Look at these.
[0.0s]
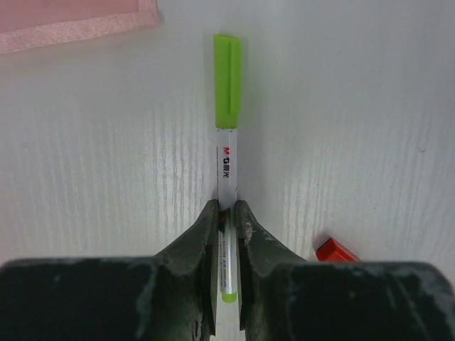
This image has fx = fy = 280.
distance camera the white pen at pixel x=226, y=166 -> Around 0.135 m.
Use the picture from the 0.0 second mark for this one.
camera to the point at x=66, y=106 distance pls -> I'd say 0.138 m.
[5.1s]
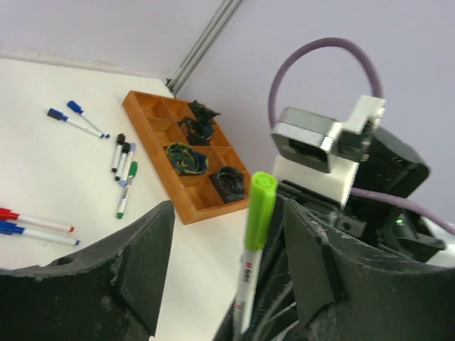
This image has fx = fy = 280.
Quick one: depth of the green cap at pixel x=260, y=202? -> Looks like 0.131 m.
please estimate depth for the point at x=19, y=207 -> 0.391 m from the camera.
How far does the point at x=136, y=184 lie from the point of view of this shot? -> Estimated at 0.556 m.
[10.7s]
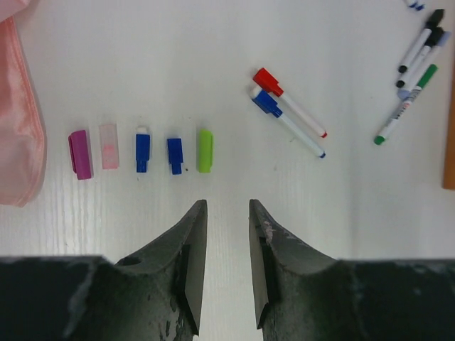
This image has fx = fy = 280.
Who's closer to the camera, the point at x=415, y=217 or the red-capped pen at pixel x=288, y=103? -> Pretty sure it's the red-capped pen at pixel x=288, y=103.
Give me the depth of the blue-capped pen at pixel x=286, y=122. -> Roughly 0.301 m from the viewpoint.
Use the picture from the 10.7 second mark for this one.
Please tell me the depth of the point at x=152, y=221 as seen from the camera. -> 0.260 m.
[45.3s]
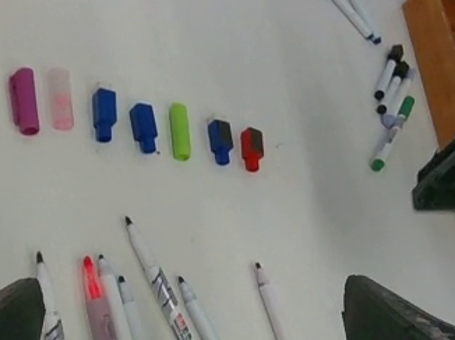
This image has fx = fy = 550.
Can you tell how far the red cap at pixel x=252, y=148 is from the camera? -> Roughly 0.414 m from the viewpoint.
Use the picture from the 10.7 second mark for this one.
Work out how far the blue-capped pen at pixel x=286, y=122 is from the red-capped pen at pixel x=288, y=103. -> It's about 0.021 m.
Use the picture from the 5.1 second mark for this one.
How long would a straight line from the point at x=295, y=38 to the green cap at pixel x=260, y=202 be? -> approx 0.703 m
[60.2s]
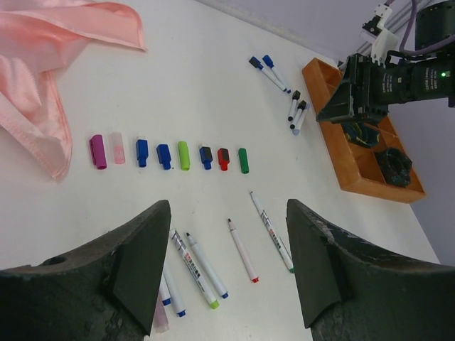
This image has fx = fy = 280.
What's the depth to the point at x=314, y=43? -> Roughly 0.815 m.
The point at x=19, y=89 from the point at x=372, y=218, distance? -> The distance is about 0.610 m.
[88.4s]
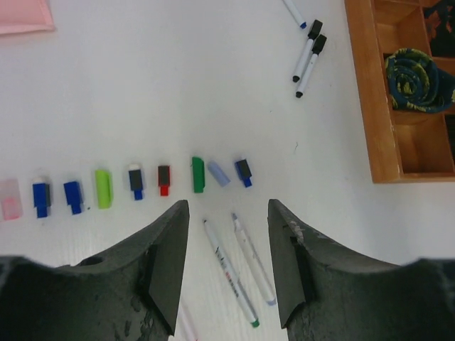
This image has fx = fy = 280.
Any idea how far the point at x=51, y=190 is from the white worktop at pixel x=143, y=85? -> Just about 0.154 m.
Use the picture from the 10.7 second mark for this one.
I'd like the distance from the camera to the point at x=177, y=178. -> 0.267 m from the camera.
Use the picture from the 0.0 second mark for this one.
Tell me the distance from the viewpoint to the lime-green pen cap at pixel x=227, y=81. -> The camera is 0.124 m from the lime-green pen cap at pixel x=227, y=81.
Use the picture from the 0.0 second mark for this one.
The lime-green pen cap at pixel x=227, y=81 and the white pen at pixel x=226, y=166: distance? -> I get 0.040 m.
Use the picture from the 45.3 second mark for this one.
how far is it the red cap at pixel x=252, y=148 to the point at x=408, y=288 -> Straight line: 0.190 m.
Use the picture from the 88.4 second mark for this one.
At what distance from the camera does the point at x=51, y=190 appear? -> Maybe 0.286 m.
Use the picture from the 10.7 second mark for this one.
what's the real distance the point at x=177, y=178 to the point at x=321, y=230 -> Best guess: 0.176 m.
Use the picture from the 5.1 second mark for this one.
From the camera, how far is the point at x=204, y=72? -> That's 0.876 m.
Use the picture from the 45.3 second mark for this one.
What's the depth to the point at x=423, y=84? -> Approximately 0.672 m.
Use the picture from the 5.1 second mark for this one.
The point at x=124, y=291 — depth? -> 0.080 m or so.
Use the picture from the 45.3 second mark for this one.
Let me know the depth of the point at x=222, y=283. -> Looks like 0.351 m.
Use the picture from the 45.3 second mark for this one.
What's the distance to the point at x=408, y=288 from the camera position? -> It's 0.469 m away.
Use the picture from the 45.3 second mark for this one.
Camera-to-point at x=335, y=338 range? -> Somewhere near 0.389 m.
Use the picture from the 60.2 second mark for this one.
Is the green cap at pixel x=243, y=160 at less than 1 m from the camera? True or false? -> true
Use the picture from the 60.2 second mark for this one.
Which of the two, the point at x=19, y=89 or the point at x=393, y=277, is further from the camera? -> That's the point at x=19, y=89.
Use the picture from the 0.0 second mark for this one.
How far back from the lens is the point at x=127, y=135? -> About 0.141 m from the camera.
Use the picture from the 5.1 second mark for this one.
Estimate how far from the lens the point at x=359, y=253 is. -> Around 0.078 m.
